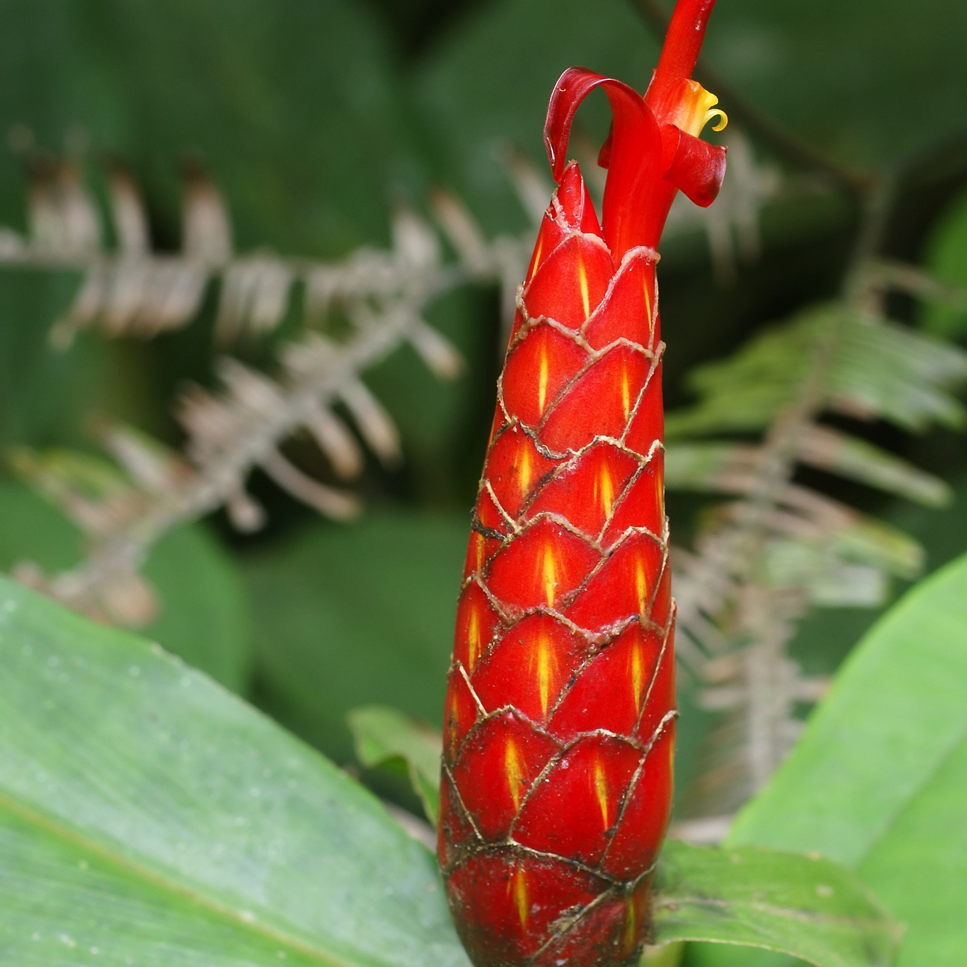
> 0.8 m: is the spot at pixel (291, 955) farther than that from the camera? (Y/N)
N
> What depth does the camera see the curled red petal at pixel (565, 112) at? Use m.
~0.294 m
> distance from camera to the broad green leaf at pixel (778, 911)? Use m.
~0.322 m
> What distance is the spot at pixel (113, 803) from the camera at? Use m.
~0.347 m
